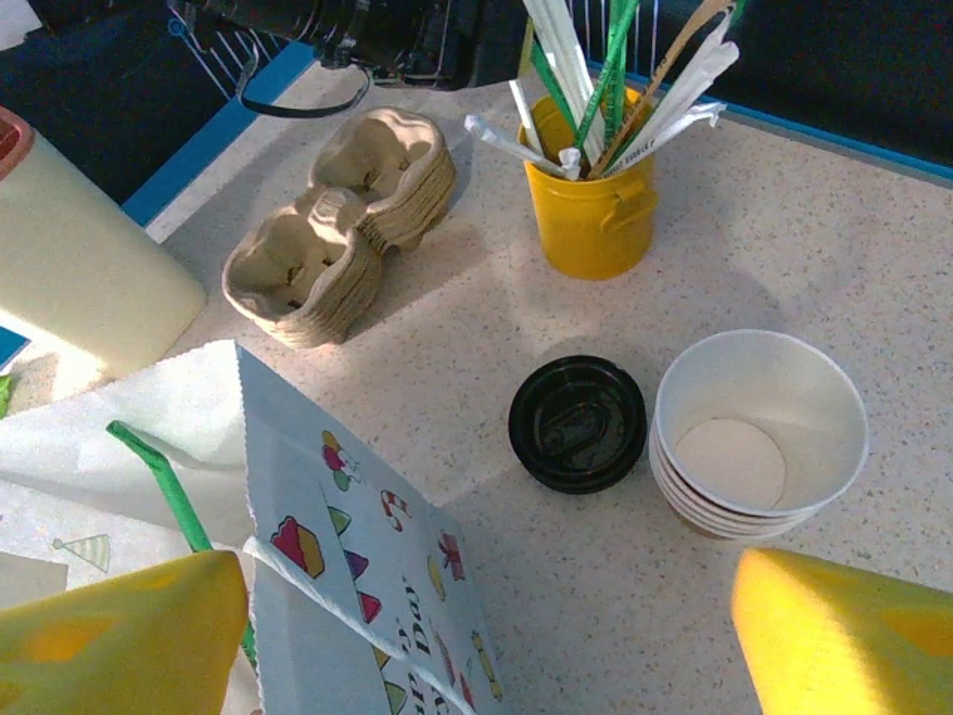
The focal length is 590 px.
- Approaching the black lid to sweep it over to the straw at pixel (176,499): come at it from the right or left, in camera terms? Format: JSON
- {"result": "right"}
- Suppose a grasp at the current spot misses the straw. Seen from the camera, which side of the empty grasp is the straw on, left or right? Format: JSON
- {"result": "left"}
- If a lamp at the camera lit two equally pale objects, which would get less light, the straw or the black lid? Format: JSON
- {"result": "the black lid"}
